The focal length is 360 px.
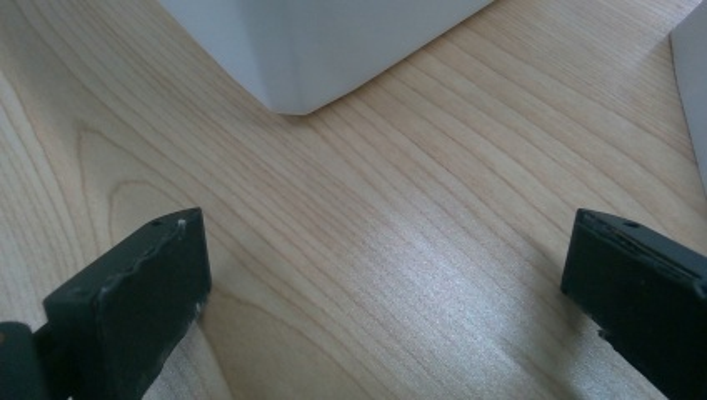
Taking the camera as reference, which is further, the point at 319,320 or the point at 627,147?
the point at 627,147

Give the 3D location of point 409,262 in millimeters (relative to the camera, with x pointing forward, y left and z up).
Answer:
(101, -16, -17)

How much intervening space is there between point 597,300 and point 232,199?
0.10 meters

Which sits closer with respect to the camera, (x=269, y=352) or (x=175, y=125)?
(x=269, y=352)

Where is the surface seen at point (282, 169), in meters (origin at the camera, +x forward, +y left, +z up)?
(0.114, 0.022, 0.010)

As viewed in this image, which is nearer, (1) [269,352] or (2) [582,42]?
(1) [269,352]

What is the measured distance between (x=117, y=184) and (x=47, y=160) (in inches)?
1.05

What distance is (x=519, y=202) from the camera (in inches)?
4.27

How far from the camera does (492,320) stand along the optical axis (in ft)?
0.31

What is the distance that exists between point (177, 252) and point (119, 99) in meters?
0.09

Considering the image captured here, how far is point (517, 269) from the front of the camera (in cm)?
9.9

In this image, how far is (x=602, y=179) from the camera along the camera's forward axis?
0.367 ft

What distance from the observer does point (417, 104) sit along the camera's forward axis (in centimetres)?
12.5

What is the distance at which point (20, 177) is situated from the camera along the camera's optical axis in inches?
4.46

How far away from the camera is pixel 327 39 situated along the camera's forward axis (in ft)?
0.28

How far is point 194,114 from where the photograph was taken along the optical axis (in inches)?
4.88

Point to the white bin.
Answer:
[319,50]

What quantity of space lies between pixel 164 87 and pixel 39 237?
62mm
